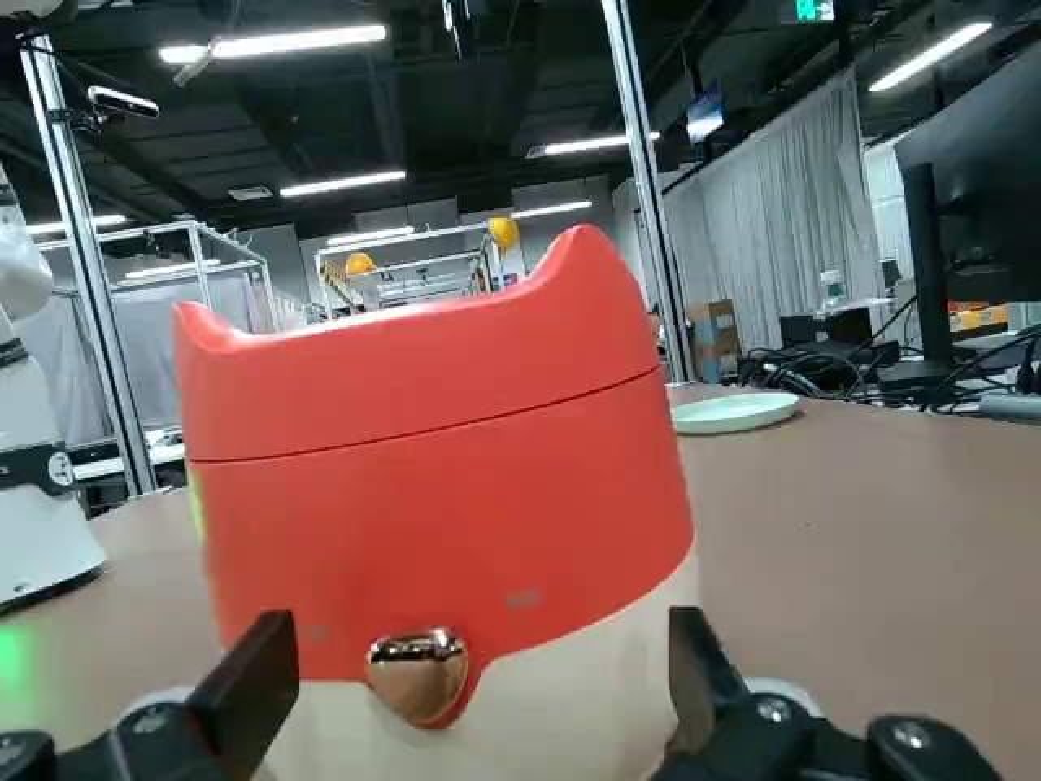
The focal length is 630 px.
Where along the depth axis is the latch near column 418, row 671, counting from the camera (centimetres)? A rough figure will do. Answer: 16 centimetres
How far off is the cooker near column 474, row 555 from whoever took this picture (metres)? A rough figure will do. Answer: 0.16 metres
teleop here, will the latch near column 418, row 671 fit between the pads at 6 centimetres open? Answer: yes
